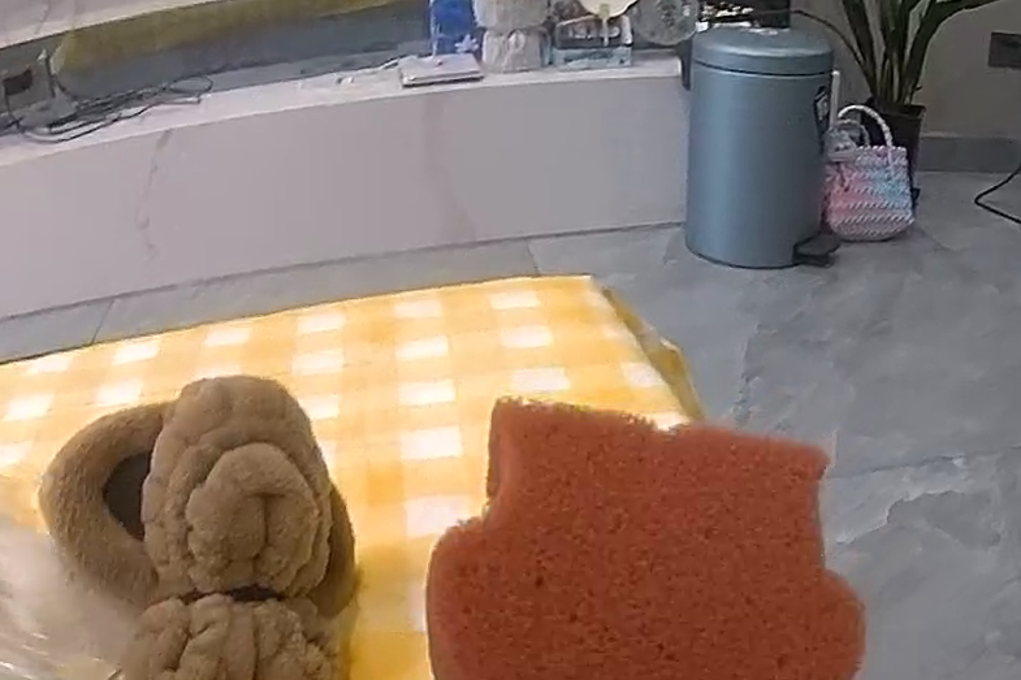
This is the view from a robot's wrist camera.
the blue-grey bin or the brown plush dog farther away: the blue-grey bin
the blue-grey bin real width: 234mm
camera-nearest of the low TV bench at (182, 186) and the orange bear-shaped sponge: the orange bear-shaped sponge
